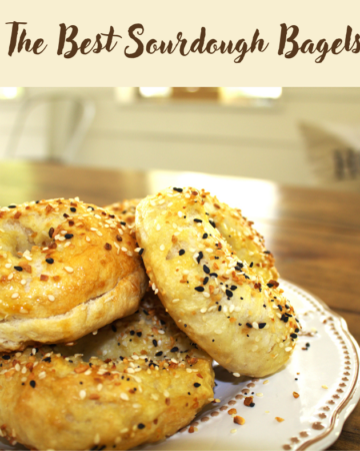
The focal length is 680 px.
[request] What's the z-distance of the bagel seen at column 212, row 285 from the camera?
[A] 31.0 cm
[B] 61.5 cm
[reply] [A]
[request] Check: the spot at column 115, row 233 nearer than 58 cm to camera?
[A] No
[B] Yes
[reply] [B]
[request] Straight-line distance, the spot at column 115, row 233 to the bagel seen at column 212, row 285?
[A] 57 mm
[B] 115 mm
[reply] [A]
